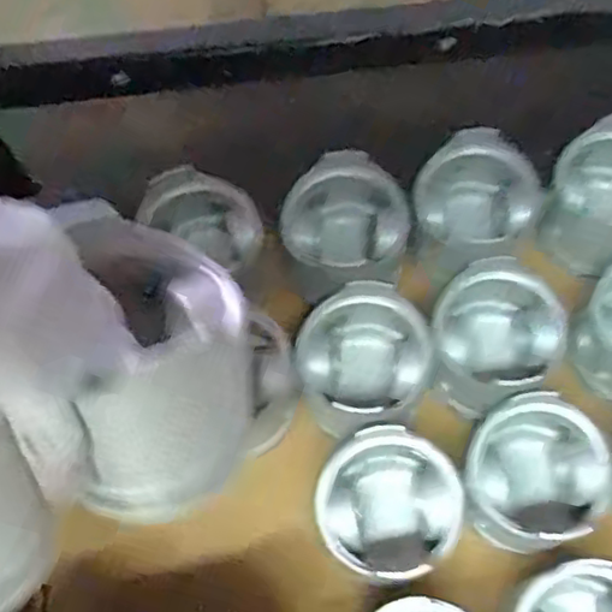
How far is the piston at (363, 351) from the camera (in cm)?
62.1
